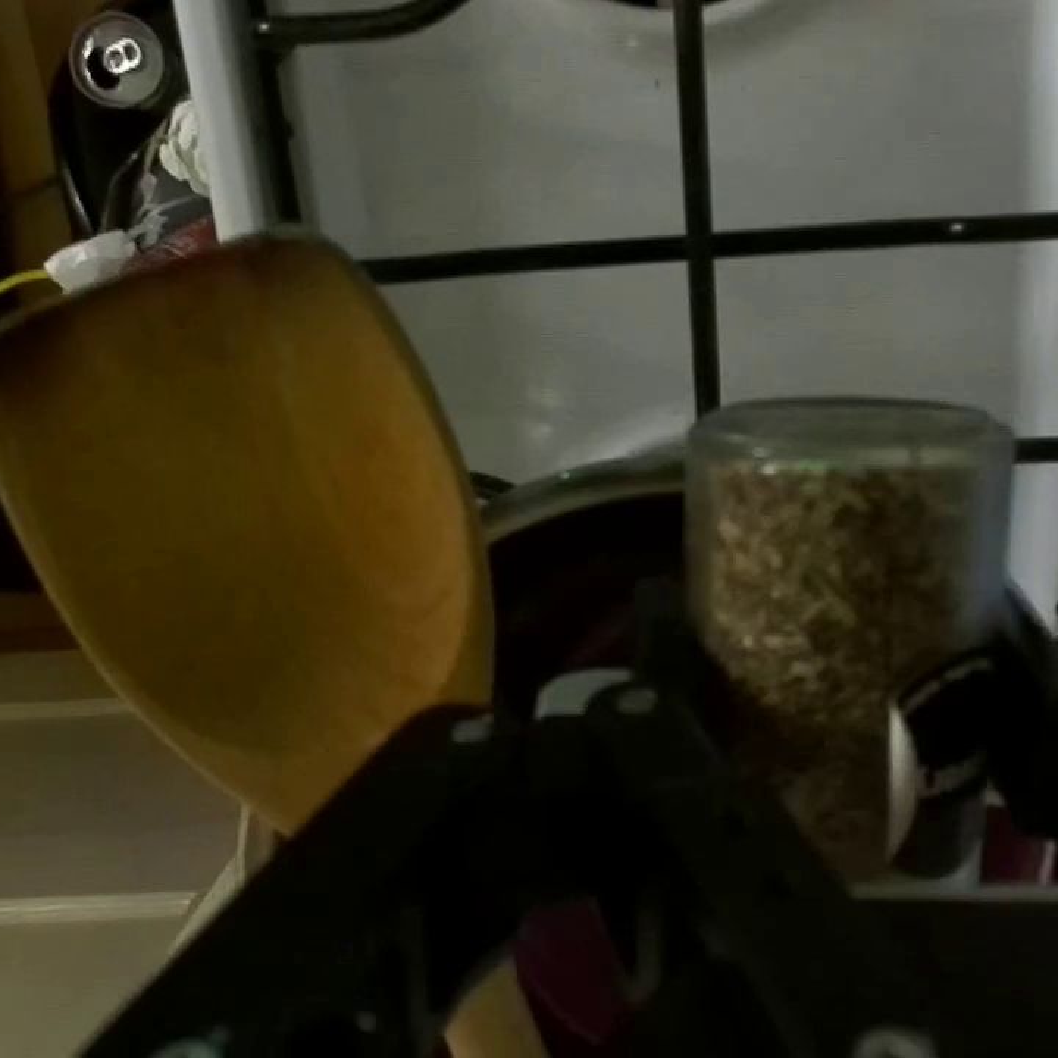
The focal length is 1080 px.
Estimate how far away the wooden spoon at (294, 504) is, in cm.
17.2
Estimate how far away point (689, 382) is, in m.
0.334
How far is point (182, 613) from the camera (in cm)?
17.9
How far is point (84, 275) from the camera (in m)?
0.534
